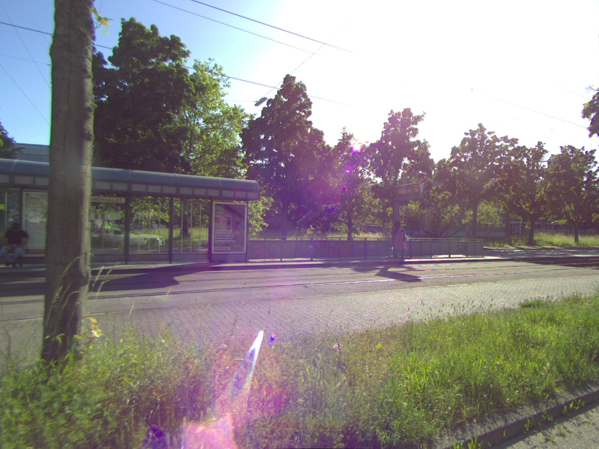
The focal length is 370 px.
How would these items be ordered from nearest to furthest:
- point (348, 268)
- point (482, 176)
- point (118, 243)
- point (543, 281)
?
point (543, 281)
point (348, 268)
point (118, 243)
point (482, 176)

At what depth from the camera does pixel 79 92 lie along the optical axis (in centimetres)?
251

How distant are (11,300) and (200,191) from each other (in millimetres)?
6276

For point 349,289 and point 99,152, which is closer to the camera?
point 349,289

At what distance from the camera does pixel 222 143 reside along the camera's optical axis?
29.6m

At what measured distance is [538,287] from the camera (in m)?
8.39

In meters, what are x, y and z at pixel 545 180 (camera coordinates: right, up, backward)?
(32.12, 5.56, -46.32)

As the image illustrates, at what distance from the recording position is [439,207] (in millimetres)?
44954

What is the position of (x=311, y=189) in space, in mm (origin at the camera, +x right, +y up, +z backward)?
(1034, 2892, -31294)

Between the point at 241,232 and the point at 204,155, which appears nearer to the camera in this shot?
the point at 241,232

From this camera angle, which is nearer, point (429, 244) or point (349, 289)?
point (349, 289)

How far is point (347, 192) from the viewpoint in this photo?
3470 centimetres

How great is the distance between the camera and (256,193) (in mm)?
13218

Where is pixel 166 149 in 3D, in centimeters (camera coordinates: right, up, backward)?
(-825, 451, -2359)

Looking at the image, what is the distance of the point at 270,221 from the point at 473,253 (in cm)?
3179

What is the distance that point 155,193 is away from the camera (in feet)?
42.9

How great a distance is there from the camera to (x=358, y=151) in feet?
112

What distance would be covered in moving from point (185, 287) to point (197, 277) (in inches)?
61.8

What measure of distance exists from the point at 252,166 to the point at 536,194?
3849 cm

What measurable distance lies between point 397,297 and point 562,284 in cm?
521

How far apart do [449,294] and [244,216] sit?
29.4 feet

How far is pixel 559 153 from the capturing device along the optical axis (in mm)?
43246

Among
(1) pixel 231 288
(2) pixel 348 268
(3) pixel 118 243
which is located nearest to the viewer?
(1) pixel 231 288
